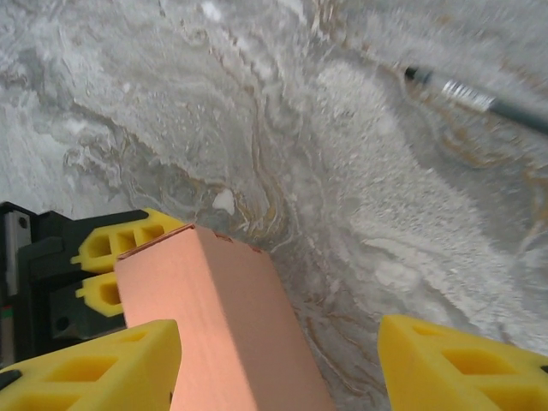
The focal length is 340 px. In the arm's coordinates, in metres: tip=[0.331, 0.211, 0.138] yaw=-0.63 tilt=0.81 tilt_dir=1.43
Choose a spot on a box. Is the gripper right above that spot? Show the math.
Box: pixel (213, 317)
Going straight down, the gripper lands at: (368, 309)
Error right in the picture ≈ -0.037 m
Error up in the picture ≈ 0.001 m
Picture right, in the arm's axes = (cos(yaw), sin(yaw)) = (cos(-0.63), sin(-0.63)) = (0.808, -0.589)
Picture up, in the arm's axes = (-sin(yaw), cos(yaw)) = (0.589, 0.808)
Move = error right · picture right + error up · picture up = -0.037 · (0.808, -0.589) + 0.001 · (0.589, 0.808) = (-0.029, 0.023) m
New position = tip + move = (0.331, 0.211) + (-0.029, 0.023) = (0.302, 0.234) m
Length of the move = √((-0.029)² + 0.023²) = 0.037 m
Lined up (within 0.02 m)? 0.037 ≥ 0.02, so no
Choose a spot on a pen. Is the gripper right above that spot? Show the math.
Pen: pixel (479, 96)
Going straight down, the gripper lands at: (368, 309)
Error right in the picture ≈ 0.075 m
Error up in the picture ≈ 0.118 m
Picture right, in the arm's axes = (cos(yaw), sin(yaw)) = (cos(-0.63), sin(-0.63)) = (0.808, -0.589)
Picture up, in the arm's axes = (-sin(yaw), cos(yaw)) = (0.589, 0.808)
Move = error right · picture right + error up · picture up = 0.075 · (0.808, -0.589) + 0.118 · (0.589, 0.808) = (0.130, 0.051) m
New position = tip + move = (0.331, 0.211) + (0.130, 0.051) = (0.461, 0.262) m
Length of the move = √(0.130² + 0.051²) = 0.140 m
Lined up (within 0.02 m)? 0.140 ≥ 0.02, so no
